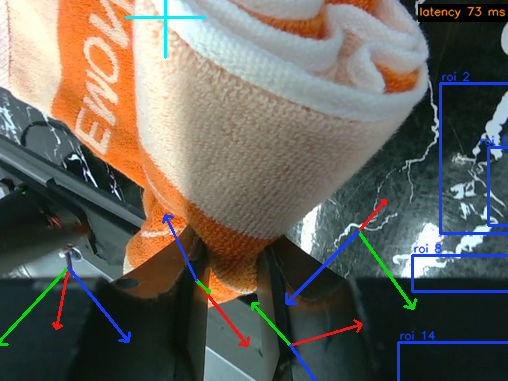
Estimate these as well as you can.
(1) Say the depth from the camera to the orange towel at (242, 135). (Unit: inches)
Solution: 3.1 inches
